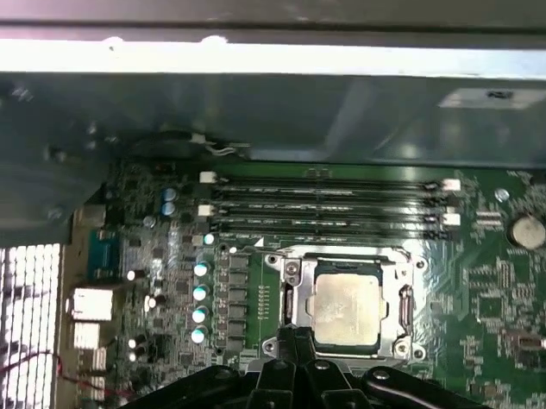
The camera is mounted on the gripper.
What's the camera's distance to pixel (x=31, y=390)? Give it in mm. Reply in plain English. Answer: The camera is 180 mm from pixel (x=31, y=390).
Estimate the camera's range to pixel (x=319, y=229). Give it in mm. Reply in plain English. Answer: Depth: 220 mm.
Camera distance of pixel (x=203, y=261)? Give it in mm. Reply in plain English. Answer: I'd estimate 223 mm.
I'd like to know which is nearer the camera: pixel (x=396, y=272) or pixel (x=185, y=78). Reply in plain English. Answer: Pixel (x=185, y=78), I think.
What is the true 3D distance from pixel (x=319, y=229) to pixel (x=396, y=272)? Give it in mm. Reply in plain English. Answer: Somewhere around 54 mm.
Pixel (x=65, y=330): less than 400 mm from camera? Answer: yes
